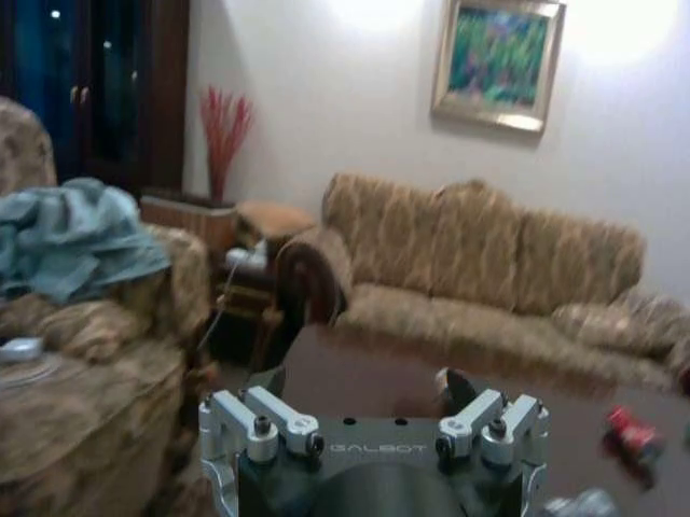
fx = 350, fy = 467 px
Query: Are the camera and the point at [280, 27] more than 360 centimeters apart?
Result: No
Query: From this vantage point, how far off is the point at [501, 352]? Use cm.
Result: Approx. 164.4 centimeters
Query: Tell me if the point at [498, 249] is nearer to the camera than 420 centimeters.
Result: Yes
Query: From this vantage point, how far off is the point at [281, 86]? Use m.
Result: Approx. 2.578 meters
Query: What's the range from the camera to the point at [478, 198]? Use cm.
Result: Approx. 230.4 centimeters
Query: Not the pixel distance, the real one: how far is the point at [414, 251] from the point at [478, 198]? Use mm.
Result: Approx. 498 millimeters
